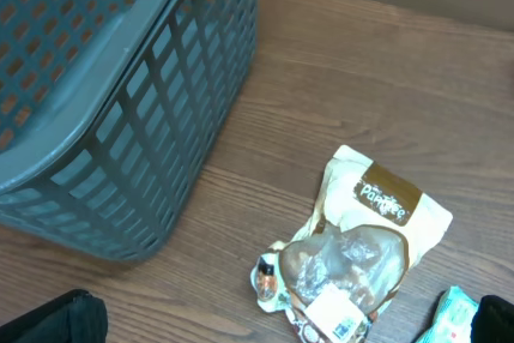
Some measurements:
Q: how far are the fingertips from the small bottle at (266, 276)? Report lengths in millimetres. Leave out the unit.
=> 304
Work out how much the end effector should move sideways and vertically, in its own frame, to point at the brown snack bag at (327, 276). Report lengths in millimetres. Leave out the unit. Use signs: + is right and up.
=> [+42, -190]
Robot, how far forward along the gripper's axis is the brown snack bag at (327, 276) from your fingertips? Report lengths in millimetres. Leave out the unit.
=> 235
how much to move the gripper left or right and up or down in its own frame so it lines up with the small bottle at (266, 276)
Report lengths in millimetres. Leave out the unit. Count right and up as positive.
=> [-19, -191]
